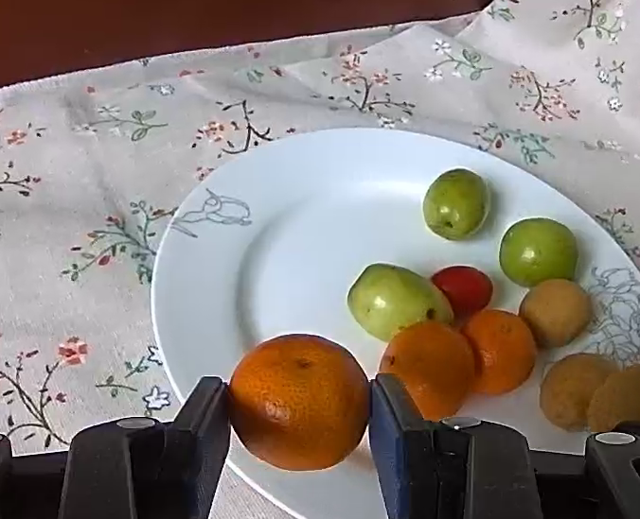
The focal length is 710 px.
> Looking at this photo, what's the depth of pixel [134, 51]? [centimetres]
34 centimetres
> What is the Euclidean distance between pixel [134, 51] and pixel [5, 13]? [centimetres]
7 centimetres
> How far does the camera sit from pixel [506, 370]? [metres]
0.23 metres
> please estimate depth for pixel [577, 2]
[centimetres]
39 centimetres
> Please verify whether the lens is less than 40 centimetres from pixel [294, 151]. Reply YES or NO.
YES
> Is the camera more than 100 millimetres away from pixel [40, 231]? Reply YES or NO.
YES
